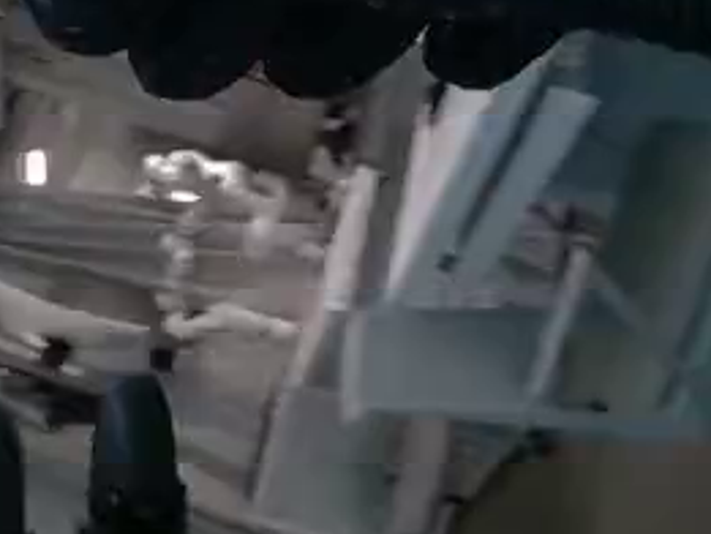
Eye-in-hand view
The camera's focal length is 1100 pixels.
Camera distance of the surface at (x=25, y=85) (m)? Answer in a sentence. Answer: The surface at (x=25, y=85) is at a depth of 5.146 m.
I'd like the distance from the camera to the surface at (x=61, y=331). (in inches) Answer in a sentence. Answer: The distance from the camera to the surface at (x=61, y=331) is 150.5 in.
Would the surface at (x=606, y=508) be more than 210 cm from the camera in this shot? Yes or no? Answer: Yes
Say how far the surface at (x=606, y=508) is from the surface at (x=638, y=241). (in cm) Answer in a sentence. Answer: From the surface at (x=606, y=508) to the surface at (x=638, y=241) it is 143.4 cm.
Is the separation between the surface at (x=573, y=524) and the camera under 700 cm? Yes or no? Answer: Yes
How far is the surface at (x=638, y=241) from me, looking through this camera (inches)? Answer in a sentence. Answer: The estimated depth of the surface at (x=638, y=241) from the camera is 68.1 in.
